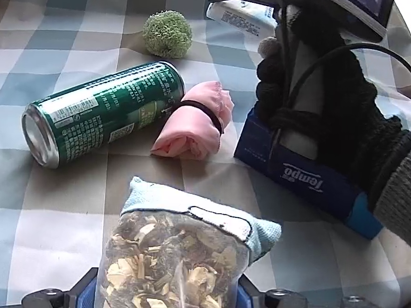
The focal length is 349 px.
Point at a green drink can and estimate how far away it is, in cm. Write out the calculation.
Pixel: (104, 115)
Opposite edges: (90, 80), (117, 140)
Apparent size = √((117 - 90)² + (140 - 80)²) = 66 px
Real size ≈ 5.3 cm
Distance = focal length × real size / apparent size = 349 × 5.3 / 66 = 28.0 cm
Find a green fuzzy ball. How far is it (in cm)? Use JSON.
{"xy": [167, 33], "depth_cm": 38.3}
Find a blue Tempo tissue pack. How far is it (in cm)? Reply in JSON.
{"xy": [305, 176], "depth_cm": 28.9}
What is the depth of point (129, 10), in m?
0.489
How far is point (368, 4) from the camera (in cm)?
19.0
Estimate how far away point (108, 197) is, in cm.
26.3
